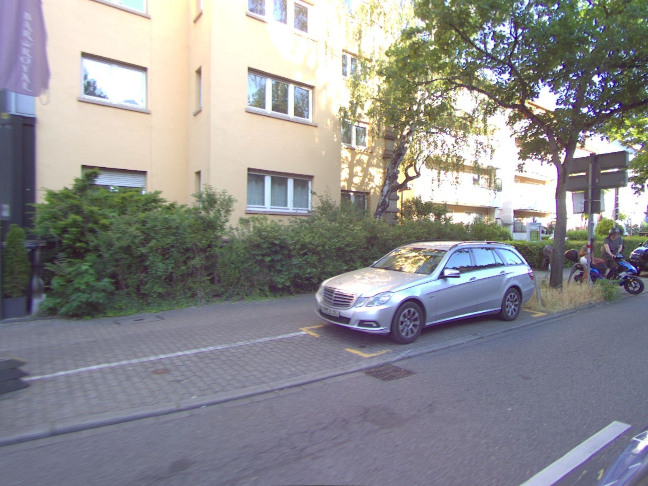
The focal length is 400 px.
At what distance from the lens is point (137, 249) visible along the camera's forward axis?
8069 millimetres

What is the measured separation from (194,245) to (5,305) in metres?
3.52

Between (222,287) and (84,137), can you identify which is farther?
(84,137)

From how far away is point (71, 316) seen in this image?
290 inches

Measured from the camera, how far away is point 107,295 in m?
8.09

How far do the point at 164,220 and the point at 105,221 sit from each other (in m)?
1.12

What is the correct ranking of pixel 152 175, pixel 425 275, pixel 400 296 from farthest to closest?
1. pixel 152 175
2. pixel 425 275
3. pixel 400 296

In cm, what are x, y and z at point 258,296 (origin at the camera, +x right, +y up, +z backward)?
(-155, -123, -961)

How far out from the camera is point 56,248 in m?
8.18

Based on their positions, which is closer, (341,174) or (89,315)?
(89,315)

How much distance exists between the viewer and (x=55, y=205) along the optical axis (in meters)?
8.38

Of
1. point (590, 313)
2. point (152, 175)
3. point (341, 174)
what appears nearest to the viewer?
point (590, 313)

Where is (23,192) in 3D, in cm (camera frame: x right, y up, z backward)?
(-783, 126, -1041)

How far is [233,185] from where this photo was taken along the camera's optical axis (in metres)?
12.0

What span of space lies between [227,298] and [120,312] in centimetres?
236

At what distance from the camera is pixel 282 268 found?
9921mm

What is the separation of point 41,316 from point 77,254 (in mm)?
1535

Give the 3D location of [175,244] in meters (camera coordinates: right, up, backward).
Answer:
(-3.15, -0.03, -8.53)

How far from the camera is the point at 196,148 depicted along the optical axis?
40.9 feet

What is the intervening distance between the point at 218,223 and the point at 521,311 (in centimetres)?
704

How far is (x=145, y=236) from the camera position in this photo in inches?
339

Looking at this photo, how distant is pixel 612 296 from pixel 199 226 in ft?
34.9

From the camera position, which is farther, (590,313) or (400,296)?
(590,313)
